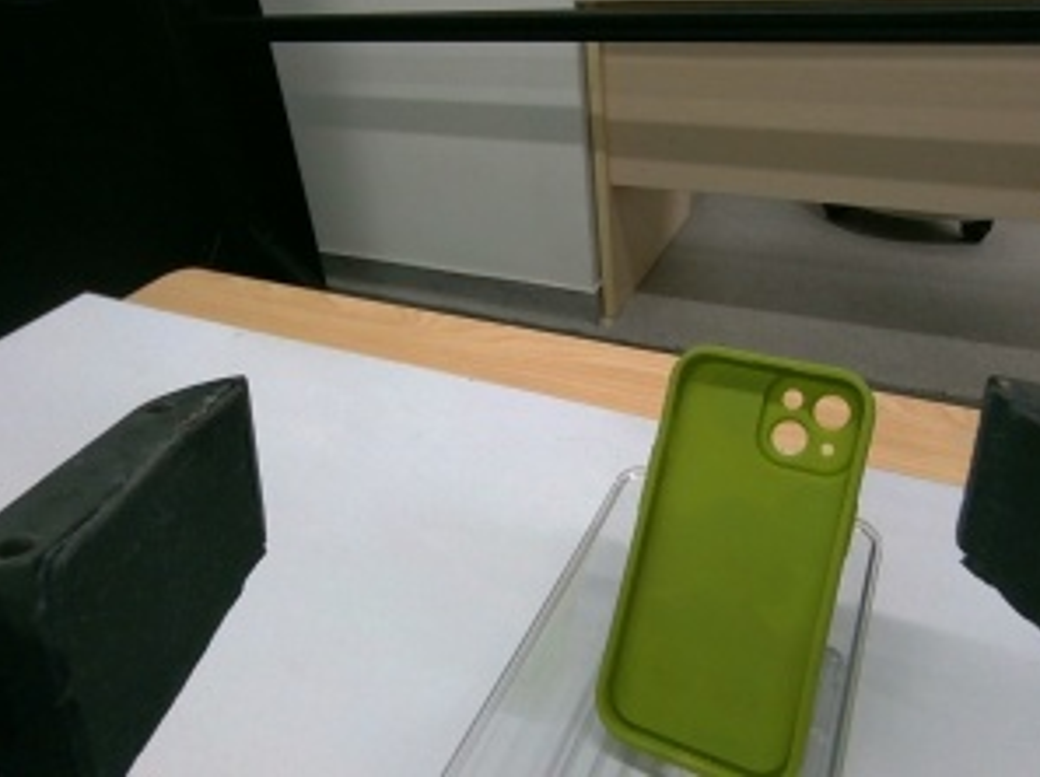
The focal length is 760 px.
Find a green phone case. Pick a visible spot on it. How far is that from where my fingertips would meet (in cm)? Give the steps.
Where the fingertips would meet: at (601, 399), depth ~ 11.2 cm
Green phone case: at (705, 694), depth ~ 27.6 cm
Ahead = object depth - fingertip depth = 27.6 - 11.2 = 16.4 cm
Right of the fingertips ~ 5.1 cm
Down from the fingertips ~ 11.7 cm
Distance = sqrt(ahead**2 + right**2 + down**2) = sqrt(16.4**2 + 5.1**2 + 11.7**2) = 20.8 cm
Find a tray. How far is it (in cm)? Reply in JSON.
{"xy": [534, 733], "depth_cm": 29.5}
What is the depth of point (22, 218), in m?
1.342
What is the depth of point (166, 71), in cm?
148.7
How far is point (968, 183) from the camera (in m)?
1.260
